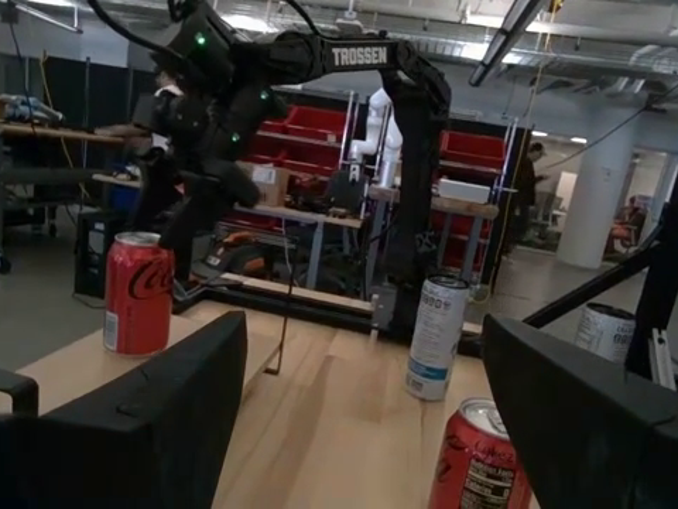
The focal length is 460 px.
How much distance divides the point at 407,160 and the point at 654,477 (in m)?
0.668

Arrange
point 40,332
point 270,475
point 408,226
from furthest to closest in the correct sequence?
point 40,332, point 408,226, point 270,475

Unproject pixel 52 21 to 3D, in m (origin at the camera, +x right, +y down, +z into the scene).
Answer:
(-2.775, -2.254, 4.385)

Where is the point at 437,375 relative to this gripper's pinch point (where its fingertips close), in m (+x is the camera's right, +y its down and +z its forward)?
(0.113, 0.131, 0.461)

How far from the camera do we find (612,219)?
4.574 metres

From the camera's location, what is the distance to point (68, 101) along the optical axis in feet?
13.583

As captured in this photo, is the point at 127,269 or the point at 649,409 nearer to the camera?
the point at 649,409

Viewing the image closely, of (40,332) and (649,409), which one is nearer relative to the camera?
(649,409)

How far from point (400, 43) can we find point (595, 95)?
194.31 inches

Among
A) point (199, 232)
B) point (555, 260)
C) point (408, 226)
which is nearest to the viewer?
point (199, 232)

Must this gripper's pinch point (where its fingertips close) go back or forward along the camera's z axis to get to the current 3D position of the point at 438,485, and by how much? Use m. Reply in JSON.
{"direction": "forward", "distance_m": 0.211}

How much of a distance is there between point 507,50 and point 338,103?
1.733m

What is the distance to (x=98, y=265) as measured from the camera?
3.179 metres

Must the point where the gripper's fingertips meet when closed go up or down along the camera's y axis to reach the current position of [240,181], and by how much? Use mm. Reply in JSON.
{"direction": "up", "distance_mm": 89}

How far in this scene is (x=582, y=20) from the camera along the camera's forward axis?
403.8cm

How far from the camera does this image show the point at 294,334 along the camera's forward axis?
0.728 metres

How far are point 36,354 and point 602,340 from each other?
2548mm

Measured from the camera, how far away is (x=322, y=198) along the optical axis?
3187mm

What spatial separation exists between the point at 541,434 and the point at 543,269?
5.019 metres

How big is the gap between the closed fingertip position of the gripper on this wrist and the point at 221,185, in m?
0.352

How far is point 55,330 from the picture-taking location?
2.546 m

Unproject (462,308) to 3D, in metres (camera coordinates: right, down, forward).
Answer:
(0.152, 0.067, 0.563)

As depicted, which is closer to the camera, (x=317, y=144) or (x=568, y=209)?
(x=317, y=144)

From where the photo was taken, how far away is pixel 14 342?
7.643 feet

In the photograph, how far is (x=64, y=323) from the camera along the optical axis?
104.05 inches

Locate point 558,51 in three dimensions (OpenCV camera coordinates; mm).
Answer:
(2173, -2007, 4530)

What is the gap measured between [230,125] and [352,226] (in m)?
2.513
